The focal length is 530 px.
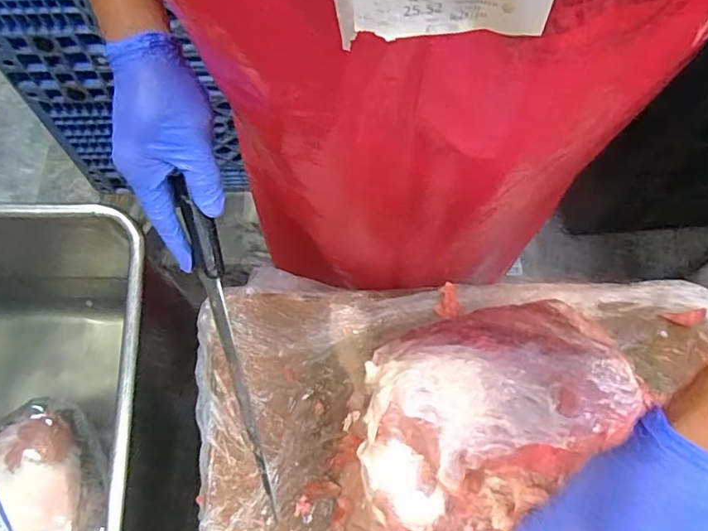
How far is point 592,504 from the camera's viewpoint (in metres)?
0.31

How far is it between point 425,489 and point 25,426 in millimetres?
740

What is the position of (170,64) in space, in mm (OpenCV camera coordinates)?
(-129, -141, 363)

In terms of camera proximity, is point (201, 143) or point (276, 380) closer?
point (201, 143)

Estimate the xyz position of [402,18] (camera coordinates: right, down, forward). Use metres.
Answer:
(0.021, -0.106, 0.232)

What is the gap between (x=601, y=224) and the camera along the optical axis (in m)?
1.46

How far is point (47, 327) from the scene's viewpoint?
103.7cm

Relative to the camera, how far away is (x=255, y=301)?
592 millimetres

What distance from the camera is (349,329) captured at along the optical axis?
58.7 cm

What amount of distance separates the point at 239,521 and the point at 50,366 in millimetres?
701

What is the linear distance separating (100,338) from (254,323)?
61.8 centimetres

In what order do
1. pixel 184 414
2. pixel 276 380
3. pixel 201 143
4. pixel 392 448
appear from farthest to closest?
pixel 184 414 → pixel 276 380 → pixel 392 448 → pixel 201 143

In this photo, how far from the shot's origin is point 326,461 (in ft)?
1.78

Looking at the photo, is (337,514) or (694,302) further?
(694,302)

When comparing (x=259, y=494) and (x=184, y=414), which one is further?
(x=184, y=414)

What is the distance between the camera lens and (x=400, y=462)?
41.2cm

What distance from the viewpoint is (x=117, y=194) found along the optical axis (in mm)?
1441

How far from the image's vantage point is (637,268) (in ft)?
4.75

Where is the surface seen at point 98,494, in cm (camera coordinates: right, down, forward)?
(-41.5, 37.1, 82.2)

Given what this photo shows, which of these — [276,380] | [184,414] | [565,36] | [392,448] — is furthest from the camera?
[184,414]

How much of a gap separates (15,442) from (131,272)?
42.1cm

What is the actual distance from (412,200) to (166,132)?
0.606ft

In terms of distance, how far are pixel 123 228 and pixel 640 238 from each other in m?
1.30
